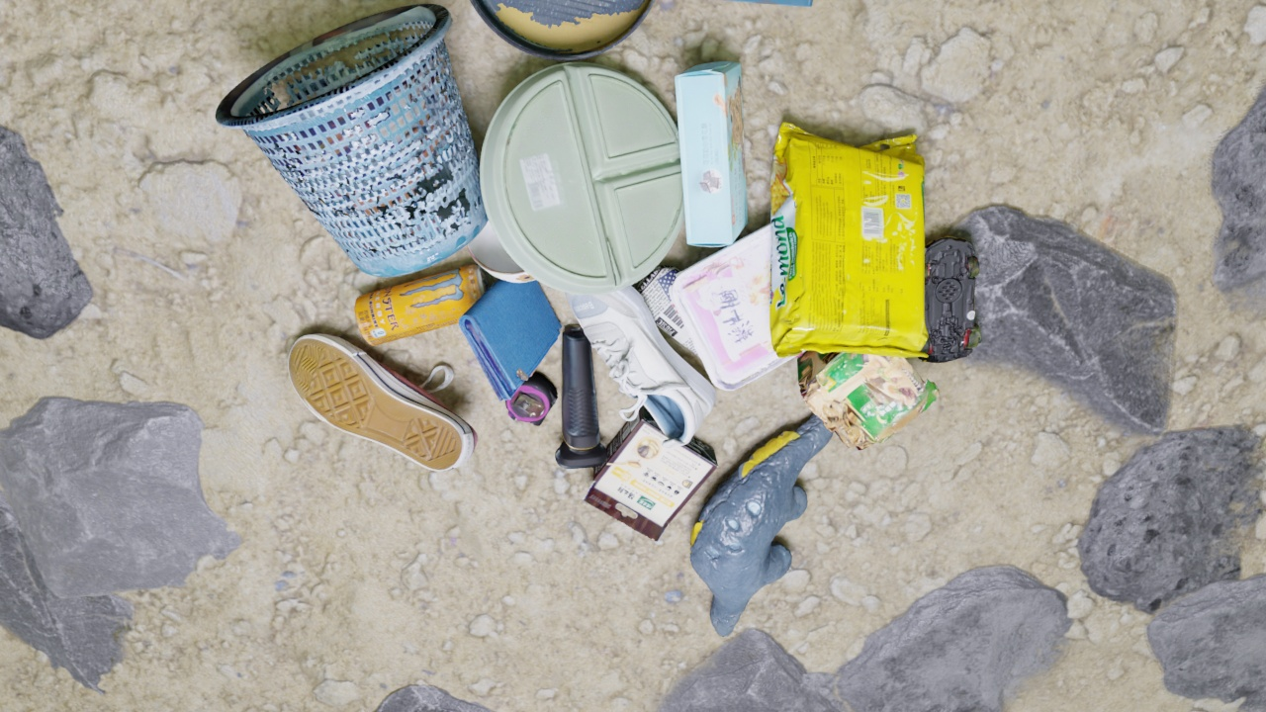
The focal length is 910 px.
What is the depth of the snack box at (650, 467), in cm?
109.0
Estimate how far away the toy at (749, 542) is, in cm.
111.6
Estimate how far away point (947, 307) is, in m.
0.99
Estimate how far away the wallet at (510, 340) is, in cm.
97.0
